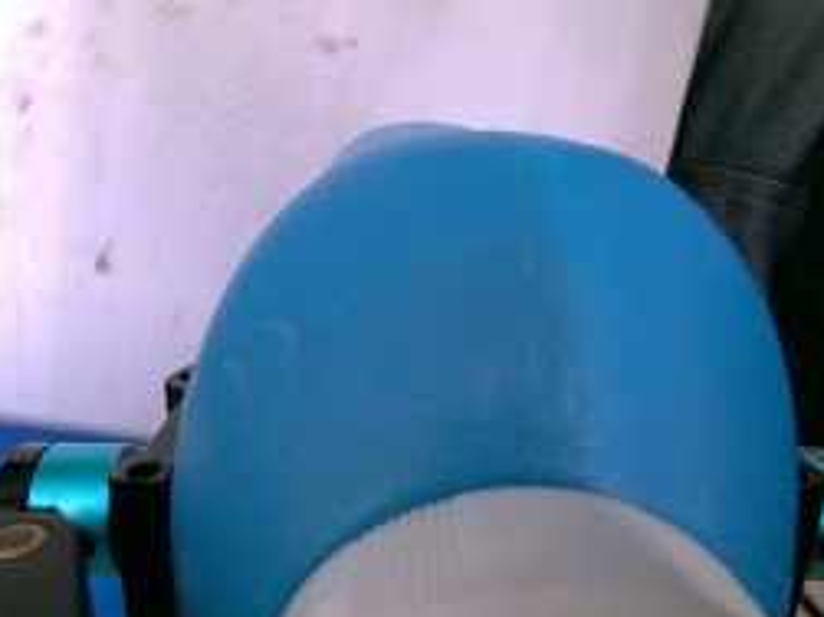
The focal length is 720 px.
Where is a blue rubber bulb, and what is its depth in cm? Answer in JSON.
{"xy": [494, 326], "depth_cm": 7.8}
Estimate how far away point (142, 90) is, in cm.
31.0
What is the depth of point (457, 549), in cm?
6.7
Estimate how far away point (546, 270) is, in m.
0.080
